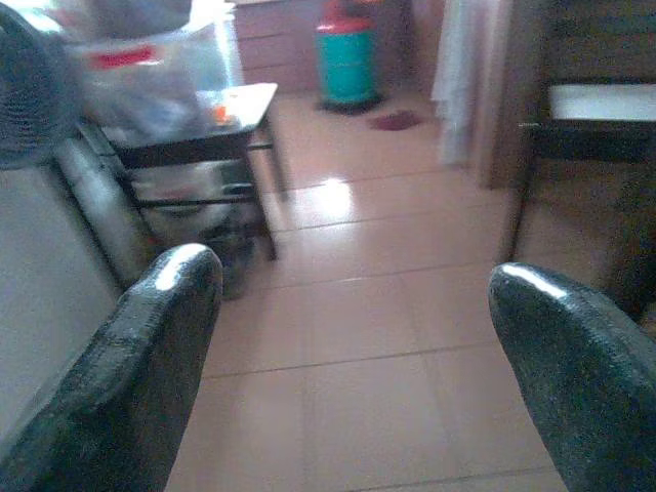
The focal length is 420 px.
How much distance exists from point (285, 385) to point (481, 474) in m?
0.427

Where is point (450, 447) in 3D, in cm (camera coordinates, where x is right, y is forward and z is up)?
(23.2, 80.0, -38.9)

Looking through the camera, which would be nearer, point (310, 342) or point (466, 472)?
point (466, 472)

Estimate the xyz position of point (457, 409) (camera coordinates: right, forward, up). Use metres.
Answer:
(0.260, 0.848, -0.335)

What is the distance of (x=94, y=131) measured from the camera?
1.018m

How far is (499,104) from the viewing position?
50.38 inches

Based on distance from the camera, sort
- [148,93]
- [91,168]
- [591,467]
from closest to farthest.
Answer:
[591,467], [148,93], [91,168]

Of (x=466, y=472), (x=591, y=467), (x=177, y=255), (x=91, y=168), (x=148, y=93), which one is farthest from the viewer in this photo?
(x=91, y=168)

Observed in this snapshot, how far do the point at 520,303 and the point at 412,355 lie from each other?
35.74 inches

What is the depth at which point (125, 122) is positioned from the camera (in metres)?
1.002

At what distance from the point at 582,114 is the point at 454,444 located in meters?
0.732

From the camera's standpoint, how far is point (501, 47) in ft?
3.883

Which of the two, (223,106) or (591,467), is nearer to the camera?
(591,467)

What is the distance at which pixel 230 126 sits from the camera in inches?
41.50

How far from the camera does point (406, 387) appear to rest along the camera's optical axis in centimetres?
89.3

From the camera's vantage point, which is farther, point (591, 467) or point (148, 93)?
point (148, 93)

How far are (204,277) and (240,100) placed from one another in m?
1.232

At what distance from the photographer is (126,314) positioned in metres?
0.069

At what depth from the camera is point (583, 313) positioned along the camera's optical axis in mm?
72

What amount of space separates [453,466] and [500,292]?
2.665ft

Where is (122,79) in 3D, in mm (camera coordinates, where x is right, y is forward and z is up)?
(-463, 931, 370)

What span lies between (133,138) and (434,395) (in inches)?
36.30

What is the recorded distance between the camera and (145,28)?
91.4 centimetres
